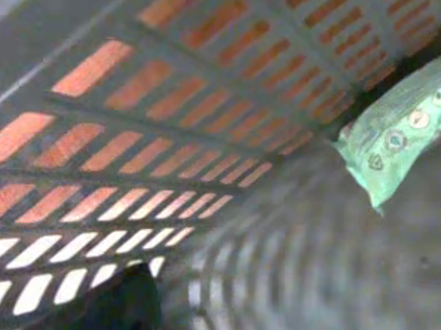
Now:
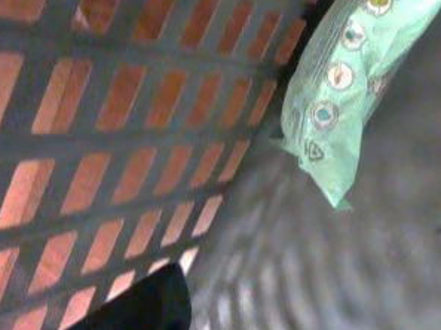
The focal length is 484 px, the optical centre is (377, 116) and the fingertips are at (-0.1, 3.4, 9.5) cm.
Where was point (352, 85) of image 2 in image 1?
[424, 129]
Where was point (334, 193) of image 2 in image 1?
[377, 198]
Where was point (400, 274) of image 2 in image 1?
[380, 280]
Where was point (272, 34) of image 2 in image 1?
[376, 66]
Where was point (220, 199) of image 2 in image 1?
[270, 167]
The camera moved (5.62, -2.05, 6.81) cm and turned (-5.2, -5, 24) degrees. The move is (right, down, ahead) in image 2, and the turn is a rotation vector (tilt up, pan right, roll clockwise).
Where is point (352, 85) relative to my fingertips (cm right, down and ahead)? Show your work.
Match in image 1: (424, 129)
Lens distortion: small
With the camera's turn undone = (424, 129) rotated by (5.2, 5, -24) degrees = (458, 57)
Parallax in x = 458 - 352 = 106 px
Pixels from centre = 458 - 377 = 81 px
Depth = (focal length · move right - pixels from centre · move ahead) / parallax = (484 · 5.62 - 81 · 6.81) / 106 = (2720.08 - 551.61) / 106 = 2168.47 / 106 = 20.5 cm
Right of the camera = (x - centre x) · depth / focal length = (352 - 377) · 20.5 / 484 = -1.1 cm
Down from the camera = (y - centre y) · depth / focal length = (85 - 116) · 20.5 / 484 = -1.3 cm
Offset = (right, down, depth) - fingertips = (-1.1, -1.3, 20.5) - (-0.1, 3.4, 9.5) = (-1.0, -4.7, 11.0) cm
Would closing now pinch that exact spot? no
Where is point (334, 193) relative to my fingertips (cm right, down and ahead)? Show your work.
Match in image 1: (377, 198)
Lens distortion: small
With the camera's turn undone = (377, 198) rotated by (5.2, 5, -24) degrees = (442, 139)
Parallax in x = 442 - 334 = 108 px
Pixels from centre = 442 - 377 = 65 px
Depth = (focal length · move right - pixels from centre · move ahead) / parallax = (484 · 5.62 - 65 · 6.81) / 108 = (2720.08 - 442.65) / 108 = 2277.43 / 108 = 21.1 cm
Right of the camera = (x - centre x) · depth / focal length = (334 - 377) · 21.1 / 484 = -1.9 cm
Down from the camera = (y - centre y) · depth / focal length = (193 - 116) · 21.1 / 484 = 3.4 cm
Offset = (right, down, depth) - fingertips = (-1.9, 3.4, 21.1) - (-0.1, 3.4, 9.5) = (-1.8, 0.0, 11.6) cm
Would closing now pinch that exact spot? no
